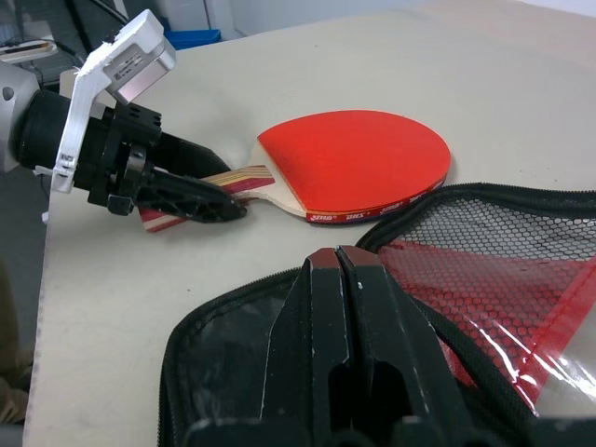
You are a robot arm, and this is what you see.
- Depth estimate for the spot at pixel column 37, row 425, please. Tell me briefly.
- Roughly 0.164 m.
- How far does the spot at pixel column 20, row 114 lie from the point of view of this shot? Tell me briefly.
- It's roughly 0.198 m from the lens.
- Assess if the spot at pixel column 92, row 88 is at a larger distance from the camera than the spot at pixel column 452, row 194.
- no
